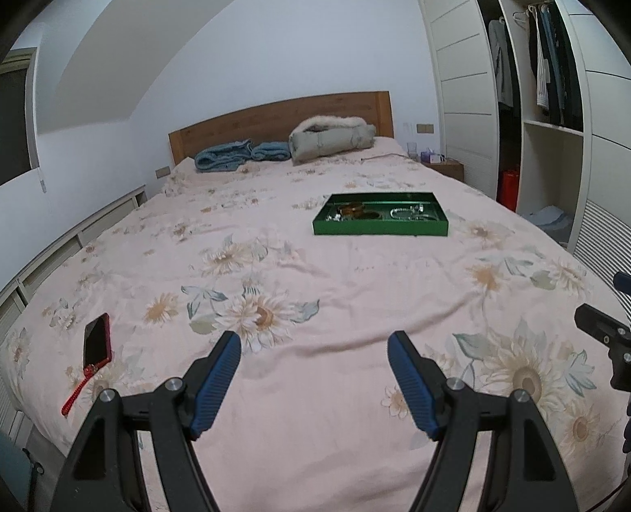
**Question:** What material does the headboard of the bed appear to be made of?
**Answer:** Wood, by its appearance.

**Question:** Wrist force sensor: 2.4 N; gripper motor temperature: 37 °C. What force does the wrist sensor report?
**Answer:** 2.4 N

**Question:** When you look at this photo, can you tell me which of the two, the green tray at (379, 228) or the spot at (330, 138), is positioned farther away from the camera that took it?
**Answer:** the spot at (330, 138)

**Question:** Work out how far the point at (311, 215) is from the camera's viewpoint. A rough figure will do.
**Answer:** approx. 68 cm

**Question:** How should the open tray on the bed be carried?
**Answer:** Keep it level to avoid spills.

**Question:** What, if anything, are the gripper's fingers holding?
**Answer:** The gripper's fingers are open and are not holding anything.

